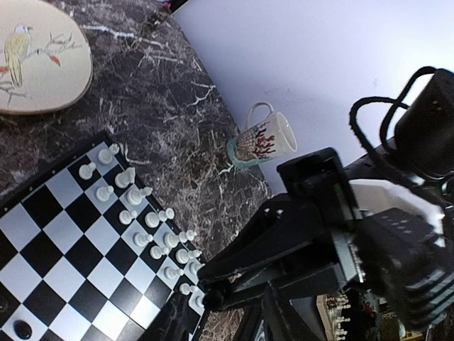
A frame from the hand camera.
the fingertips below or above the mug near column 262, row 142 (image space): below
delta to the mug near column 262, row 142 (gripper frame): 8.1 cm to the right; 5.9 cm down; 41.5 cm forward
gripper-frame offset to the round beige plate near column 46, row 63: 22.3 cm to the left; 11.7 cm up; 20.2 cm forward
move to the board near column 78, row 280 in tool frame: 13.8 cm to the left; 8.4 cm down; 6.7 cm forward
